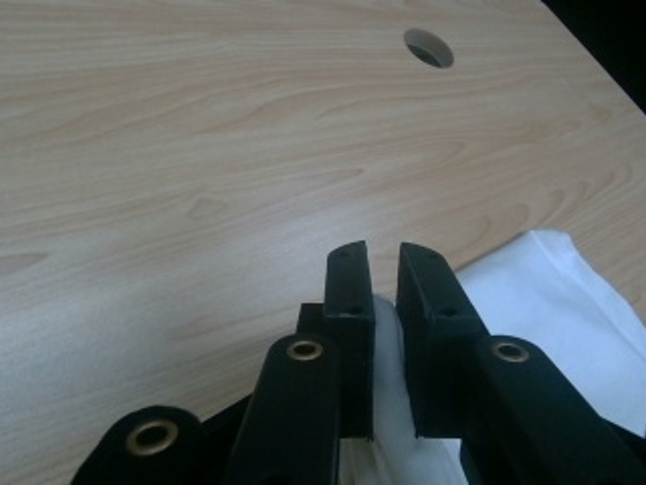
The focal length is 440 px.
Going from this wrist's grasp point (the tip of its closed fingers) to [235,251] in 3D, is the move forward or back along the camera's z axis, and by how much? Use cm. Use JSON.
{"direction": "forward", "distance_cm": 10.9}

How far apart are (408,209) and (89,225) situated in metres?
0.177

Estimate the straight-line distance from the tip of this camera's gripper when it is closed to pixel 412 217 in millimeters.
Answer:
167

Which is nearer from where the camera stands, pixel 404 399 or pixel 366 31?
pixel 404 399

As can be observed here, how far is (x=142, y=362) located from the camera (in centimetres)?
18.3

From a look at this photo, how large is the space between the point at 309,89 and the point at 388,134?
2.44 inches

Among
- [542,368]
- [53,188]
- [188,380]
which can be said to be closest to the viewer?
[542,368]

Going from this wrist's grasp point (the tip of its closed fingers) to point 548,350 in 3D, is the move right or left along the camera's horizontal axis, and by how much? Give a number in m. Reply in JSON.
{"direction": "right", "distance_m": 0.107}

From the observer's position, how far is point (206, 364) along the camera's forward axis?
19.0 centimetres

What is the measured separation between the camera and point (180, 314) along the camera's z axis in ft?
0.648

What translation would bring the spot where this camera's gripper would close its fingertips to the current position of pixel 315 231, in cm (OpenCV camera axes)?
(-1.8, -1.4, 13.1)

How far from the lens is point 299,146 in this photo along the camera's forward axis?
27.1 cm

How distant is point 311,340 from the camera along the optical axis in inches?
2.84

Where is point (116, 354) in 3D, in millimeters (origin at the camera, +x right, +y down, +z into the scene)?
(-84, 46, 181)

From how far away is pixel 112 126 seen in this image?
23.5 cm

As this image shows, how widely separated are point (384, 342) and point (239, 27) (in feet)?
0.940

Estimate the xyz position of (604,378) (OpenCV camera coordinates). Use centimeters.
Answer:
(15.5, 7.5, 23.3)

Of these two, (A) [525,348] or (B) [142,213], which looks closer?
(A) [525,348]

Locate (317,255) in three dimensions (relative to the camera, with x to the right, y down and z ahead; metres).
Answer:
(-0.002, 0.007, 0.237)

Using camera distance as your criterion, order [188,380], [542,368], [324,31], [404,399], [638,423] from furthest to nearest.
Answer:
[324,31]
[638,423]
[188,380]
[404,399]
[542,368]

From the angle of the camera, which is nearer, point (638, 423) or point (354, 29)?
point (638, 423)

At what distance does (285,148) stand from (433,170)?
105 millimetres

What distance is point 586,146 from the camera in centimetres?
38.9

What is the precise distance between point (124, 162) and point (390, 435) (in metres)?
0.199

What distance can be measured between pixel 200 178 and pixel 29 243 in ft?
0.273

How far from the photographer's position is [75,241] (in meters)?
0.199

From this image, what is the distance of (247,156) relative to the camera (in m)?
0.254
